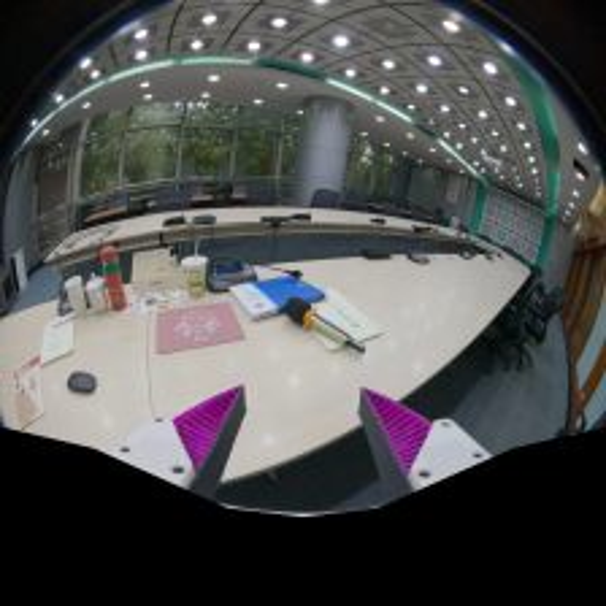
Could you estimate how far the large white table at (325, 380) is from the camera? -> Depth: 21.5 in.
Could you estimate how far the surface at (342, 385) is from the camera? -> Depth: 21.1 in.
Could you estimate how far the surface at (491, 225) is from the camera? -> Depth: 247.3 in.
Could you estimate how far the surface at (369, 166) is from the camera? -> Depth: 275.0 in.
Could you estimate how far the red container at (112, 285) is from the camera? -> Depth: 23.3 in.
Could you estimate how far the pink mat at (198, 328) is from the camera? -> Depth: 25.3 in.
